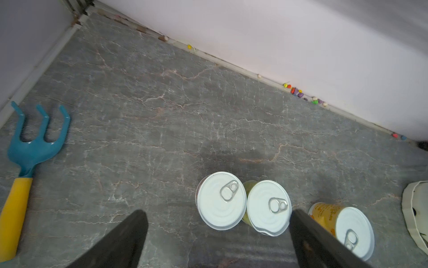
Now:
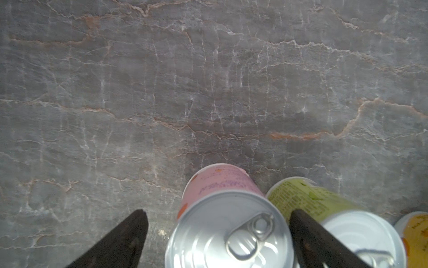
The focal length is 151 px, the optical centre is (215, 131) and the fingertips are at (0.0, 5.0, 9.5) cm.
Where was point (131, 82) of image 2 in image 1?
[174, 134]
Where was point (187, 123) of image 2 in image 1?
[199, 153]
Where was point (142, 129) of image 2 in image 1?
[177, 156]
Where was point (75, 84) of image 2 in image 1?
[149, 135]
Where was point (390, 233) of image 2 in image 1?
[283, 190]
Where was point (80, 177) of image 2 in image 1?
[144, 180]
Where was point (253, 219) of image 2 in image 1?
[230, 183]
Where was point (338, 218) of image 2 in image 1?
[259, 185]
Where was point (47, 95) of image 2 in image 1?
[135, 140]
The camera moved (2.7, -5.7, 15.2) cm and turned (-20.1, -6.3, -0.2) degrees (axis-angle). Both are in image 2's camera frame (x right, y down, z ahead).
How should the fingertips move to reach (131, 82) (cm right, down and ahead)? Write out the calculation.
In image 1: (174, 134)
Lens distortion: small
Corrected for the turn = (174, 134) rotated by (20.1, 6.3, 0.2) degrees = (190, 80)
Parallax in x = 190 - 131 = 59 px
Pixels from centre = 190 - 215 = -25 px
Depth = (focal length × move right - pixels from centre × move ahead) / parallax = (151 × 2.7 - (-25) × 15.2) / 59 = (407.7 - (-380)) / 59 = 787.7 / 59 = 13.4 cm
Right of the camera ≈ -7.5 cm
Down from the camera ≈ -4.1 cm
Offset = (right, down, depth) - fingertips = (-7.5, -4.1, 13.4) - (0.0, 5.0, 9.5) = (-7.5, -9.1, 3.9) cm
Would the fingertips close on that exact spot? no
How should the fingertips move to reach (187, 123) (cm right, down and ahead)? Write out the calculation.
In image 1: (199, 153)
Lens distortion: small
Corrected for the turn = (199, 153) rotated by (20.1, 6.3, 0.2) degrees = (216, 99)
Parallax in x = 216 - 187 = 29 px
Pixels from centre = 216 - 215 = 1 px
Depth = (focal length × move right - pixels from centre × move ahead) / parallax = (151 × 2.7 - 1 × 15.2) / 29 = (407.7 - 15.2) / 29 = 392.5 / 29 = 13.5 cm
Right of the camera = (x - centre x) × depth / focal length = (187 - 215) × 13.5 / 151 = -2.5 cm
Down from the camera = (y - centre y) × depth / focal length = (123 - 131) × 13.5 / 151 = -0.7 cm
Offset = (right, down, depth) - fingertips = (-2.5, -0.7, 13.5) - (0.0, 5.0, 9.5) = (-2.5, -5.7, 4.0) cm
Would the fingertips close on that exact spot? no
